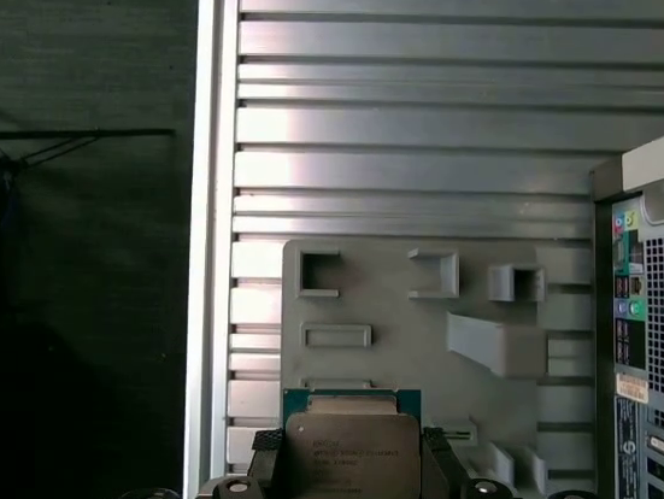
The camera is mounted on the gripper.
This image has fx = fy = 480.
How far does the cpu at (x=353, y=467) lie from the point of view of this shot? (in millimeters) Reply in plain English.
From the viewpoint of this photo, the cpu at (x=353, y=467) is 149 millimeters away.
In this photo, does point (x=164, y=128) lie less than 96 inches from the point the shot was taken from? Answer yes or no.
yes
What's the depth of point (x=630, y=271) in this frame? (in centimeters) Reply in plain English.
Point (x=630, y=271) lies at roughly 38 centimeters from the camera.
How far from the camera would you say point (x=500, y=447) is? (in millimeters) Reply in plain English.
In this image, the depth of point (x=500, y=447) is roughly 397 millimeters.
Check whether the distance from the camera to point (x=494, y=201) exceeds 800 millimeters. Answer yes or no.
no
